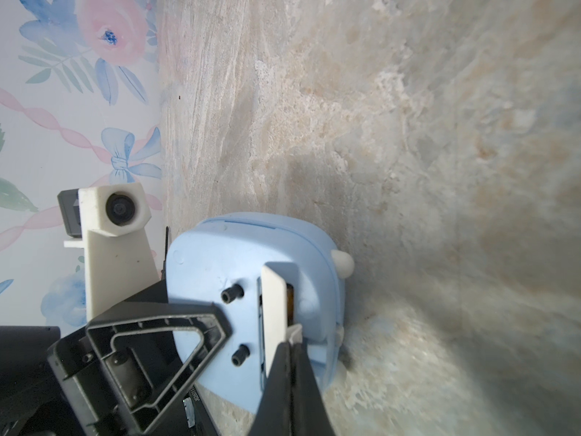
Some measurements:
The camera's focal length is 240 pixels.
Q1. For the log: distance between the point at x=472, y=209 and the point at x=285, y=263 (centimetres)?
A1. Looks like 7.2 cm.

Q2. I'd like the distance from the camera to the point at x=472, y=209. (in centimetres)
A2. Maybe 8.5 cm.

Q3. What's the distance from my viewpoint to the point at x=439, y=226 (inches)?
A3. It's 3.7 in away.

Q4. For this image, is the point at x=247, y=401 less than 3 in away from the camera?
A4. no

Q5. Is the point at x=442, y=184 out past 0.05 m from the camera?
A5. yes

